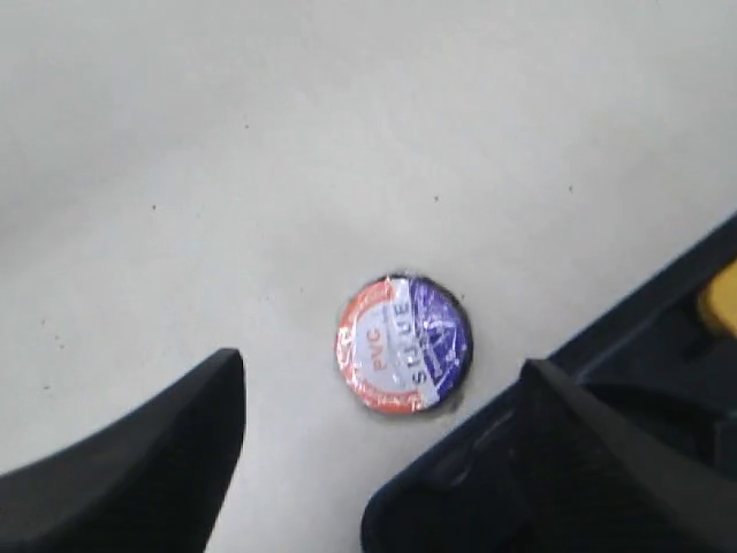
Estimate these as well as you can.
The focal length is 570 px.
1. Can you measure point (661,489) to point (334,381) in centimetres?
About 16.0 cm apart.
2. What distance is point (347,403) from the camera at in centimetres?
It's about 21.8 cm away.
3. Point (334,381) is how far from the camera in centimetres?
22.1 cm.
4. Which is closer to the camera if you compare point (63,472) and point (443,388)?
Point (63,472) is closest.
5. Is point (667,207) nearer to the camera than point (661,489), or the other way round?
It's point (661,489).
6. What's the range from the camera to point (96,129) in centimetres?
Close to 26.7 cm.
